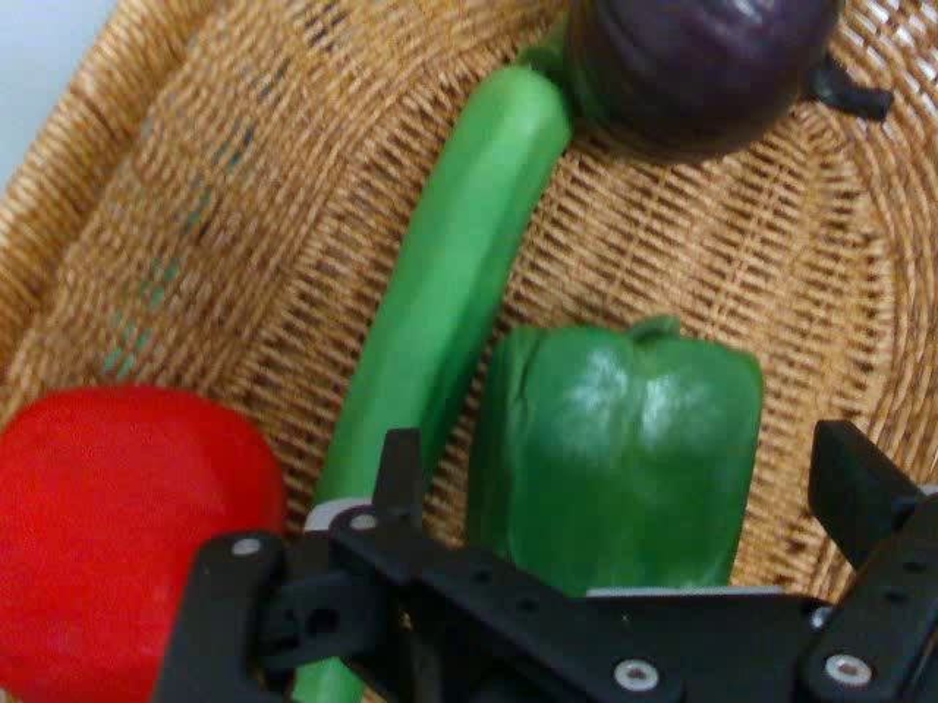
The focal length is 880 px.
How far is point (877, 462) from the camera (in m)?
0.164
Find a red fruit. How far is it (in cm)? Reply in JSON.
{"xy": [125, 529], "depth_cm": 18.2}
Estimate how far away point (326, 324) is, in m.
0.247
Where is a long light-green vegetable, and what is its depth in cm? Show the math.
Position in the image: (456, 280)
Edges: (394, 272), (496, 314)
Size in the image = √((496 - 394)² + (314 - 272)²) = 110 px
Actual size ≈ 2.8 cm
Distance from the camera = focal length × actual size / size in the image = 880 × 2.8 / 110 = 22.4 cm
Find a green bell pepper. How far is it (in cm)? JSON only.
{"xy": [616, 441], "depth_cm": 19.5}
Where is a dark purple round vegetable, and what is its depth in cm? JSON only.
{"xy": [689, 66], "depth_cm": 20.4}
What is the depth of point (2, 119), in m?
0.242
